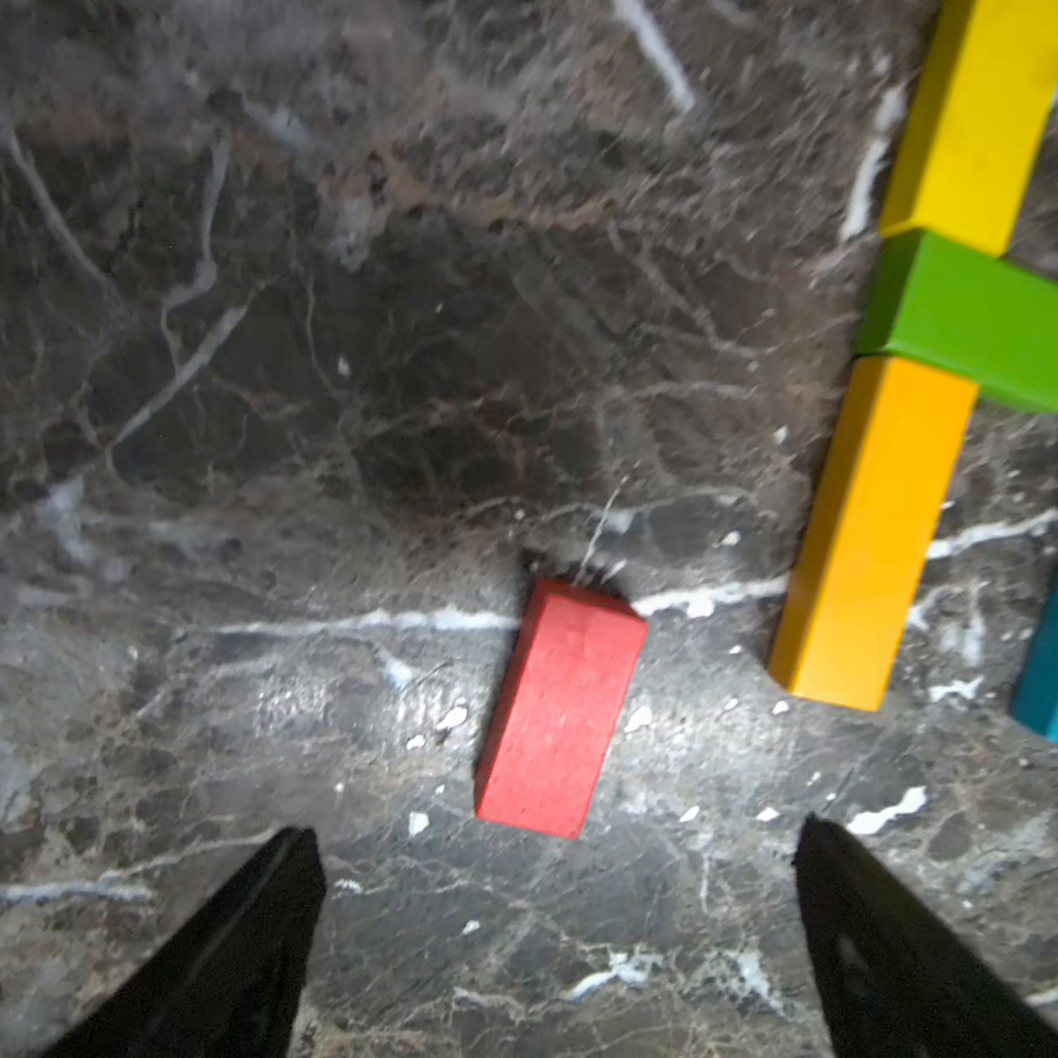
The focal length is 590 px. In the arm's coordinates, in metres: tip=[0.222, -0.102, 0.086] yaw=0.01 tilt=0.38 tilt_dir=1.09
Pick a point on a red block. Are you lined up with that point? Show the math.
Red block: at (562, 711)
Spot straight below the gripper: (506, 686)
Error right in the picture ≈ 0.014 m
Error up in the picture ≈ -0.006 m
Picture right, in the arm's axes = (cos(yaw), sin(yaw)) = (cos(0.01), sin(0.01)) = (1.000, 0.010)
Picture up, in the arm's axes = (-sin(yaw), cos(yaw)) = (-0.010, 1.000)
Move = error right × picture right + error up × picture up = 0.014 × (1.000, 0.010) + (-0.006) × (-0.010, 1.000) = (0.014, -0.006) m
Target = tip + move = (0.222, -0.102) + (0.014, -0.006) = (0.236, -0.108) m
Length of the move = √(0.014² + (-0.006)²) = 0.015 m
Lined up (within 0.02 m)? 0.015 < 0.02, so yes
